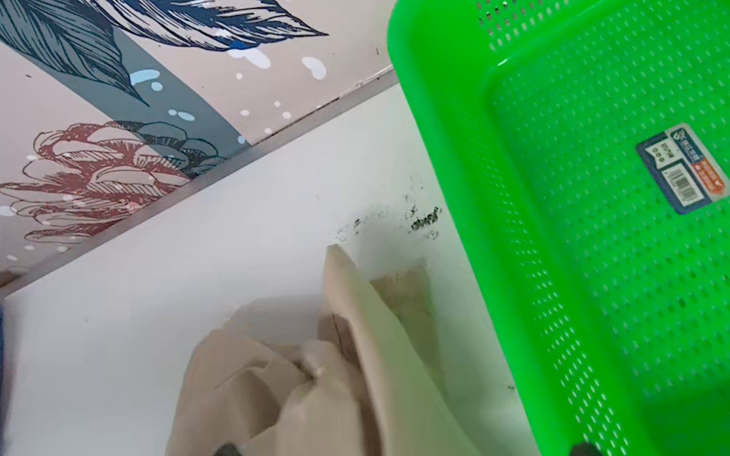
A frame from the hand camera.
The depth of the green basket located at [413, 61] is 31.7 cm.
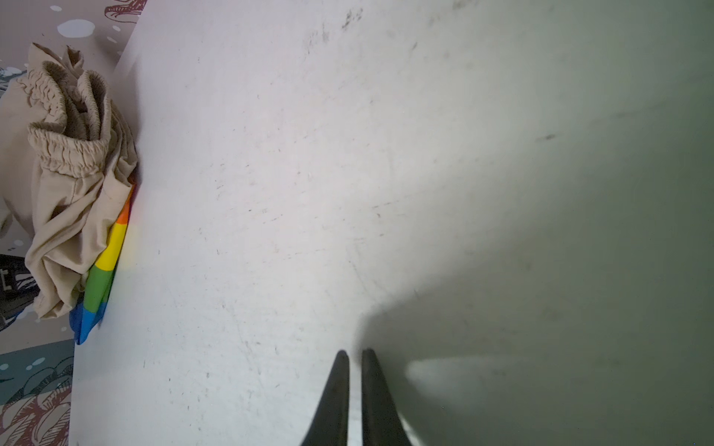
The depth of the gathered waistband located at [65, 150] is 26.2 cm.
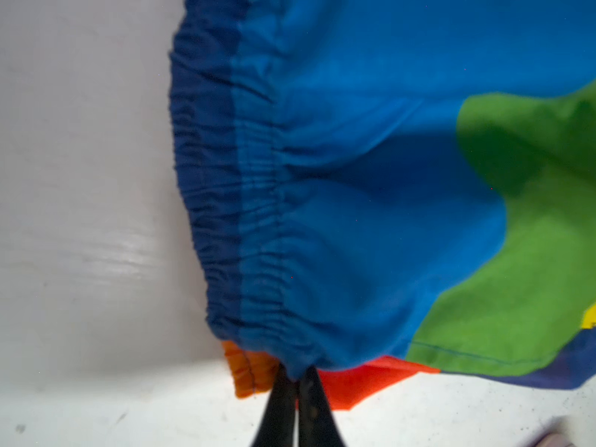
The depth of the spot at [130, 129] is 6.6 cm.
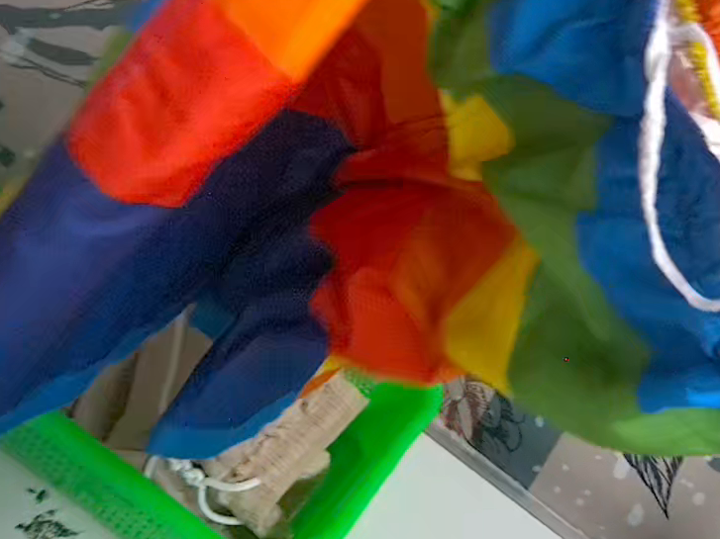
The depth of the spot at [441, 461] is 70.7 cm.
